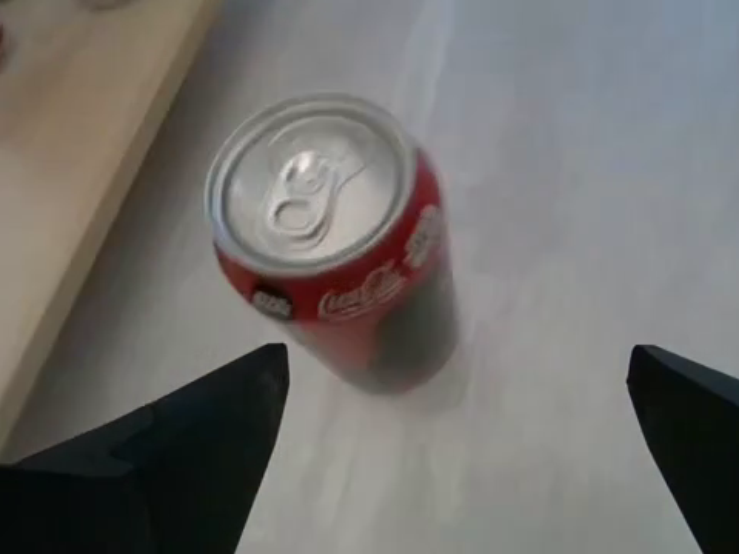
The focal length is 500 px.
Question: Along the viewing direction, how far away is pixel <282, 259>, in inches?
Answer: 4.6 inches

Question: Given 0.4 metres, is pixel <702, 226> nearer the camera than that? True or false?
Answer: true

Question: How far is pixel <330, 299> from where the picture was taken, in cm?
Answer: 11.8 centimetres

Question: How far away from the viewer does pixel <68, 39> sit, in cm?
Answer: 29.2 centimetres

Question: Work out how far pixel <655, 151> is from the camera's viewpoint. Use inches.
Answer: 9.4 inches

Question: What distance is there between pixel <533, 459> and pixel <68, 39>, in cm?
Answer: 33.1 centimetres

